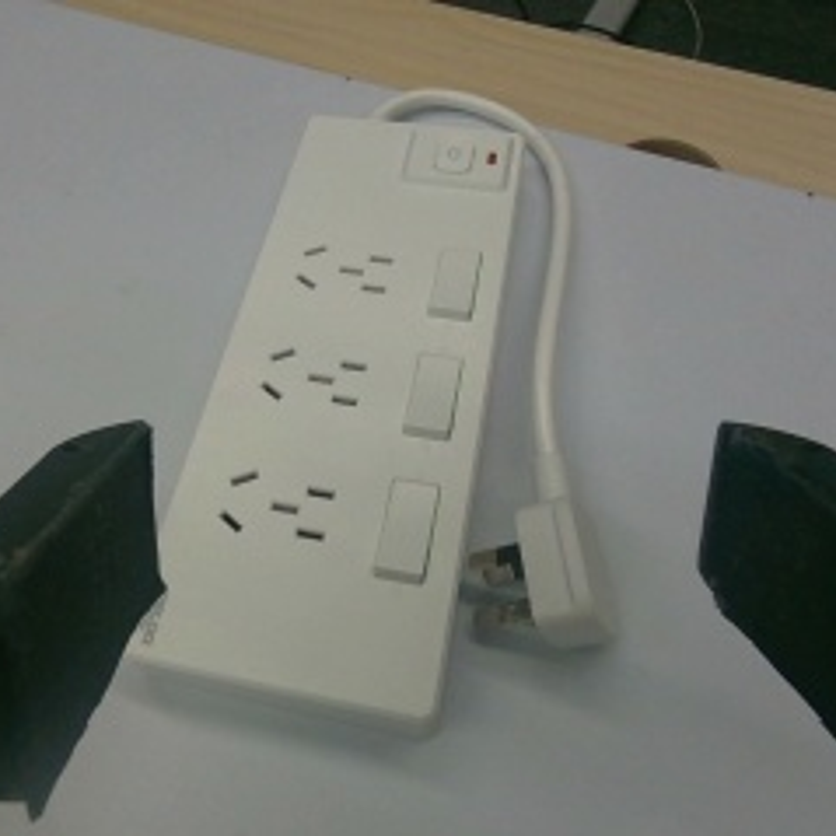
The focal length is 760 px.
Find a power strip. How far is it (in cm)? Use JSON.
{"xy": [316, 519], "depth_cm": 21.4}
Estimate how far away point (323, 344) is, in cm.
24.4
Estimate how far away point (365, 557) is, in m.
0.207
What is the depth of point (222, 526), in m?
0.214
